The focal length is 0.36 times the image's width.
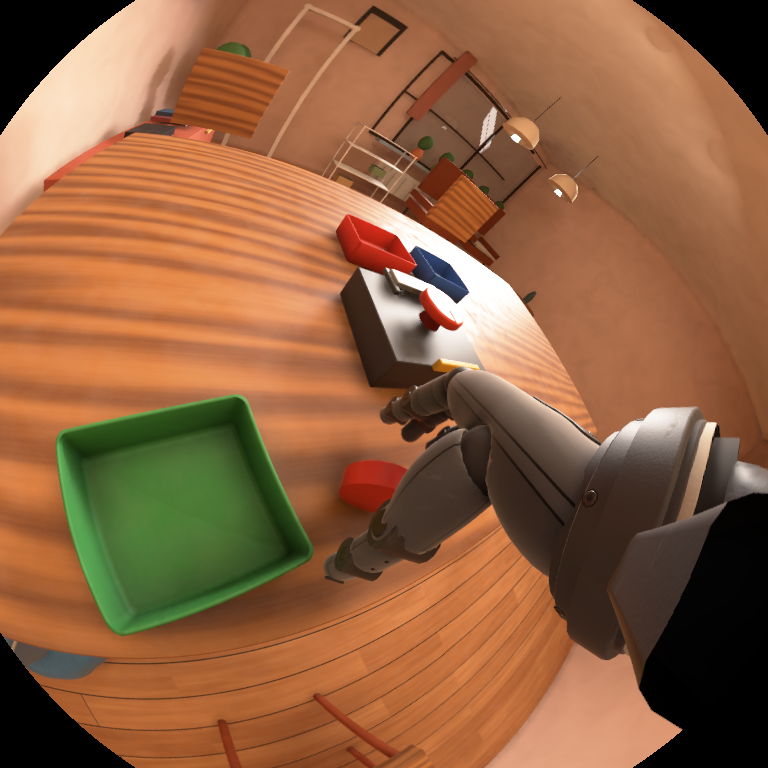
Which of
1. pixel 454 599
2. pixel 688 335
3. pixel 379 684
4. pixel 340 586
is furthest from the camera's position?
pixel 688 335

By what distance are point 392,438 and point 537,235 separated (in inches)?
211.02

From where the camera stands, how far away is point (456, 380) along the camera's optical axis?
122 millimetres

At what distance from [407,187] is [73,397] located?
4518 millimetres

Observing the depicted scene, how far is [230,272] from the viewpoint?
263 millimetres

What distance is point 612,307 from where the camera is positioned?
304.6 centimetres

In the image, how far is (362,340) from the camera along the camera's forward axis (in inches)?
12.21

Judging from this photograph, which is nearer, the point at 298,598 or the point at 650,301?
the point at 298,598

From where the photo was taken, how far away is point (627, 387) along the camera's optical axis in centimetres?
288.7

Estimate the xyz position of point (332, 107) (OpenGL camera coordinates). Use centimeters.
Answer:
(-66.6, 357.8, -223.4)

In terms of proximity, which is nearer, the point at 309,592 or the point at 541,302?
the point at 309,592

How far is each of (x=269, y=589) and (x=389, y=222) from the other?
2.750 feet

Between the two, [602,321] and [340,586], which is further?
[602,321]

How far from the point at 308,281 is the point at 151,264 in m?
0.201

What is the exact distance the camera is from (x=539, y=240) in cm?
393.4

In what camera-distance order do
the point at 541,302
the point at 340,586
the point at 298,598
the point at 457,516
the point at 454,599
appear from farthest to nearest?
the point at 541,302, the point at 454,599, the point at 340,586, the point at 298,598, the point at 457,516

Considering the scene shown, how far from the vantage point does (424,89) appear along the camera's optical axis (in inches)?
86.10

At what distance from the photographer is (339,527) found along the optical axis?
19.3 centimetres

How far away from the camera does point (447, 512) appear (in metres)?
0.081

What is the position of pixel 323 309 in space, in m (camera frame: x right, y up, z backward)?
(-0.074, 0.091, -0.322)

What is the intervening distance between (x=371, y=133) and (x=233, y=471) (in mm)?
4338

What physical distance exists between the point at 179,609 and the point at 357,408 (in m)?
0.227

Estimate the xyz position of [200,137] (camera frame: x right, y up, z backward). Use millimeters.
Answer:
(-1266, 1700, -1040)
